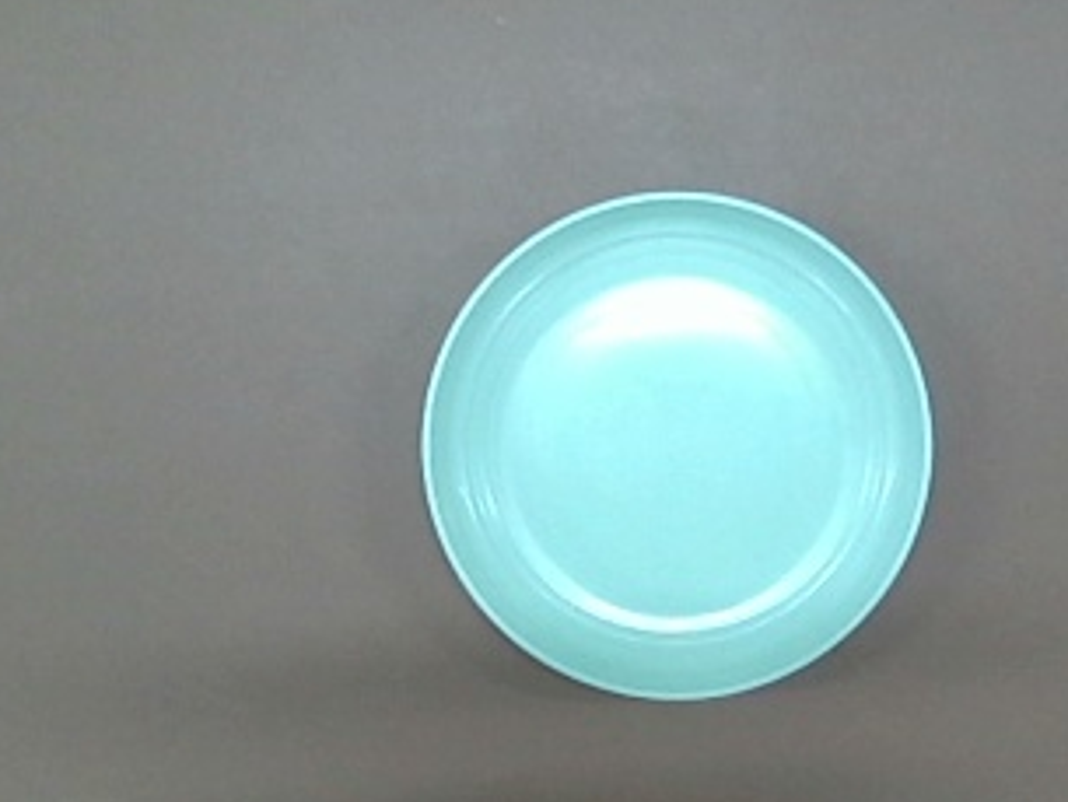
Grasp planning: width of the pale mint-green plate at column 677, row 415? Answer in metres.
0.196 metres.
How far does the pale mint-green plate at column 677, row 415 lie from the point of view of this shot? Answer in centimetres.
54.6 centimetres.
